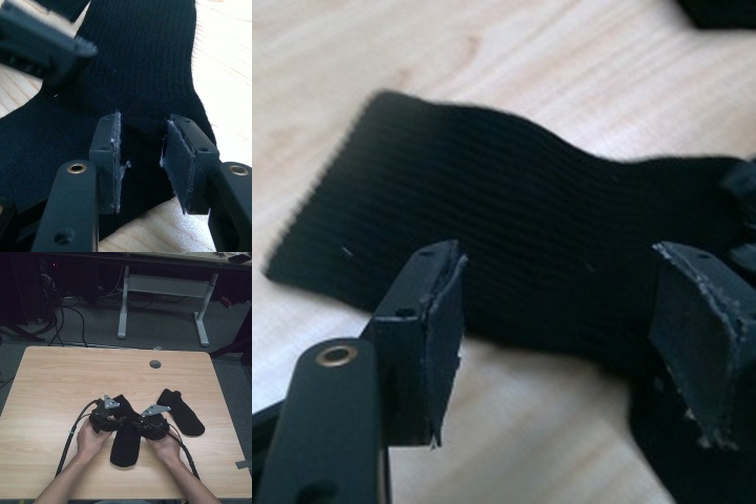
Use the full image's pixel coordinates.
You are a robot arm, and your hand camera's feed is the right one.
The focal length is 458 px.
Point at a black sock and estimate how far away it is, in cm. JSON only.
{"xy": [532, 225], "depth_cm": 11.9}
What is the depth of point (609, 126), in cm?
16.3
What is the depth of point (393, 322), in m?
0.07
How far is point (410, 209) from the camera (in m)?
0.12
